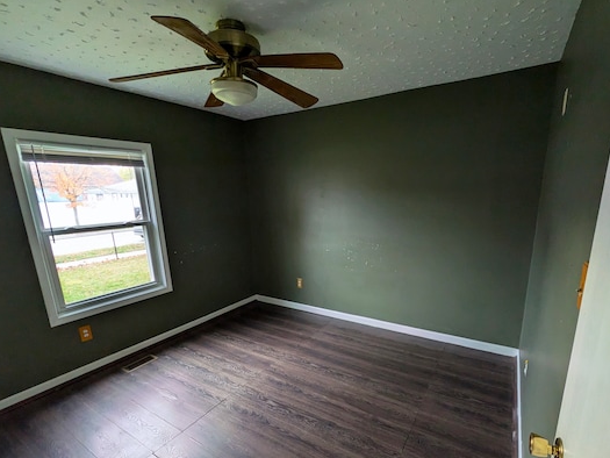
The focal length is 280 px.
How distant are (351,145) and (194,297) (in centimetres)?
236

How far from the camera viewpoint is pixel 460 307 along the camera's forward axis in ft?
8.34

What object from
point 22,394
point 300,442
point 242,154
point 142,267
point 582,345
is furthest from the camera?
point 242,154

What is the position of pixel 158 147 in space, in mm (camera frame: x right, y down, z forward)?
(-1405, -786, 2701)

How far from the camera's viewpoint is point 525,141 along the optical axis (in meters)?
2.13

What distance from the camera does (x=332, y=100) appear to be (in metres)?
2.77

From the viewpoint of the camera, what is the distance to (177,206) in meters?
2.89

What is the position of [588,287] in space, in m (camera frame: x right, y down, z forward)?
(0.60, 0.12, 0.59)

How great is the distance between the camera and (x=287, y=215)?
3.42 m

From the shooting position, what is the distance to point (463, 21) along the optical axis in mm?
1467

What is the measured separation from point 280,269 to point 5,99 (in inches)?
109

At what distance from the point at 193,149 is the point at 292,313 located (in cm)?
219

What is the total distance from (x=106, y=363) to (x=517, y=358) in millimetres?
3525

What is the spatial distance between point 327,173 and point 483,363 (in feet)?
7.41

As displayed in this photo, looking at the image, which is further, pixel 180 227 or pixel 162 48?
pixel 180 227

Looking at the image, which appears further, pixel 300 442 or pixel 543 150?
pixel 543 150

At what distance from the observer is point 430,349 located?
2.55 metres

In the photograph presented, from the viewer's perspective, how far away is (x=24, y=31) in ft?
4.95

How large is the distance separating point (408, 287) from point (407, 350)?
1.90 feet

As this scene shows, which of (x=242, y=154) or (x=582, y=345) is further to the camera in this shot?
(x=242, y=154)

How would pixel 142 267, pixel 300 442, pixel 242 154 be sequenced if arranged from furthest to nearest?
pixel 242 154 → pixel 142 267 → pixel 300 442

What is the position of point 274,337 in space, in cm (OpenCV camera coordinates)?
(-31, 112, 286)

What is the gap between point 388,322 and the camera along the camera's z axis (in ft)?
9.52
